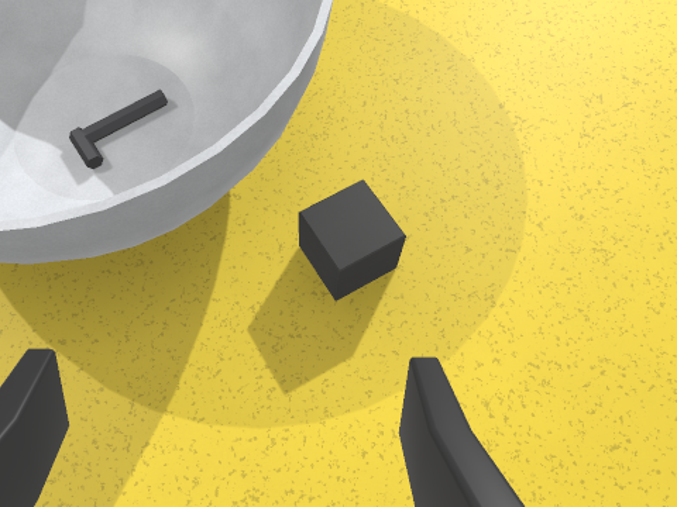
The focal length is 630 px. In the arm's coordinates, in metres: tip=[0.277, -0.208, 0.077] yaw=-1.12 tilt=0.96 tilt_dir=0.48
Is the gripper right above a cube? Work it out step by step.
Cube: at (350, 240)
Going straight down, the gripper lands at: (256, 450)
Error right in the picture ≈ 0.033 m
Error up in the picture ≈ 0.068 m
Picture right, in the arm's axes = (cos(yaw), sin(yaw)) = (cos(-1.12), sin(-1.12)) = (0.436, -0.900)
Picture up, in the arm's axes = (-sin(yaw), cos(yaw)) = (0.900, 0.436)
Move = error right × picture right + error up × picture up = 0.033 × (0.436, -0.900) + 0.068 × (0.900, 0.436) = (0.076, 0.000) m
Goal = tip + move = (0.277, -0.208) + (0.076, 0.000) = (0.353, -0.208) m
Length of the move = √(0.076² + 0.000²) = 0.076 m
Lined up (within 0.02 m)? 0.076 ≥ 0.02, so no
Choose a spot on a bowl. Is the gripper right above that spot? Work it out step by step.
Bowl: at (17, 100)
Going straight down, the gripper lands at: (256, 450)
Error right in the picture ≈ -0.114 m
Error up in the picture ≈ 0.152 m
Picture right, in the arm's axes = (cos(yaw), sin(yaw)) = (cos(-1.12), sin(-1.12)) = (0.436, -0.900)
Picture up, in the arm's axes = (-sin(yaw), cos(yaw)) = (0.900, 0.436)
Move = error right × picture right + error up × picture up = -0.114 × (0.436, -0.900) + 0.152 × (0.900, 0.436) = (0.087, 0.169) m
Goal = tip + move = (0.277, -0.208) + (0.087, 0.169) = (0.364, -0.039) m
Length of the move = √(0.087² + 0.169²) = 0.190 m
Lined up (within 0.02 m)? 0.190 ≥ 0.02, so no
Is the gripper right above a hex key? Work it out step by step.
Hex key: at (112, 126)
Going straight down, the gripper lands at: (256, 450)
Error right in the picture ≈ -0.066 m
Error up in the picture ≈ 0.134 m
Picture right, in the arm's axes = (cos(yaw), sin(yaw)) = (cos(-1.12), sin(-1.12)) = (0.436, -0.900)
Picture up, in the arm's axes = (-sin(yaw), cos(yaw)) = (0.900, 0.436)
Move = error right × picture right + error up × picture up = -0.066 × (0.436, -0.900) + 0.134 × (0.900, 0.436) = (0.092, 0.118) m
Goal = tip + move = (0.277, -0.208) + (0.092, 0.118) = (0.369, -0.090) m
Length of the move = √(0.092² + 0.118²) = 0.150 m
Lined up (within 0.02 m)? 0.150 ≥ 0.02, so no
